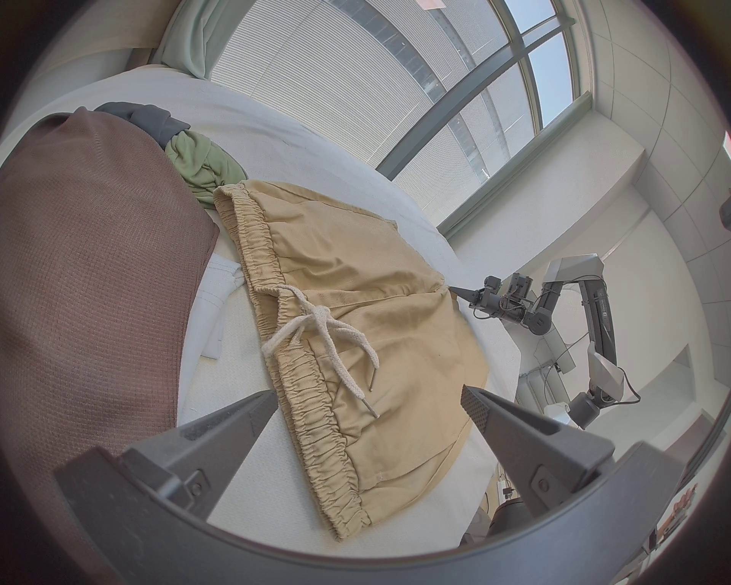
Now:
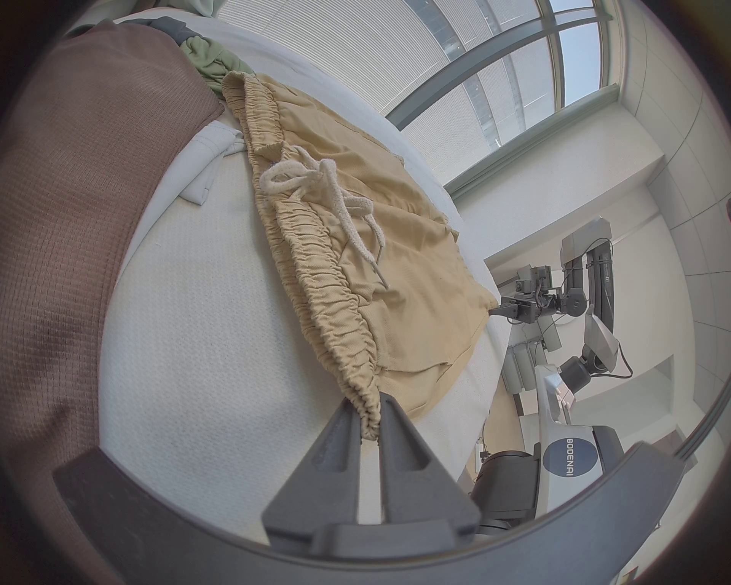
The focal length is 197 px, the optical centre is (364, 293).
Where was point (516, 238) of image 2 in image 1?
[515, 267]
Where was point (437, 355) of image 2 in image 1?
[436, 445]
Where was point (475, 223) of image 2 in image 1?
[472, 260]
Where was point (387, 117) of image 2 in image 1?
[378, 168]
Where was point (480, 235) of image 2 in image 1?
[479, 269]
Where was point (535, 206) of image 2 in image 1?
[529, 233]
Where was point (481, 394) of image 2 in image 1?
[485, 454]
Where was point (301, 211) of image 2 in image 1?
[300, 360]
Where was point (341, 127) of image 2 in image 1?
[333, 213]
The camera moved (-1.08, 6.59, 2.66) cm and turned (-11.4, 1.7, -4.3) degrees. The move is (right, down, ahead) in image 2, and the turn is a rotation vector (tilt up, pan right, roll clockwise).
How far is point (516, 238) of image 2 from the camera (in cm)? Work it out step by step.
Match in image 1: (515, 267)
Lens distortion: too large to triangulate
Depth: about 157.9 cm
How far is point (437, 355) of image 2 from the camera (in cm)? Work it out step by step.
Match in image 1: (436, 445)
Lens distortion: too large to triangulate
Depth: about 17.4 cm
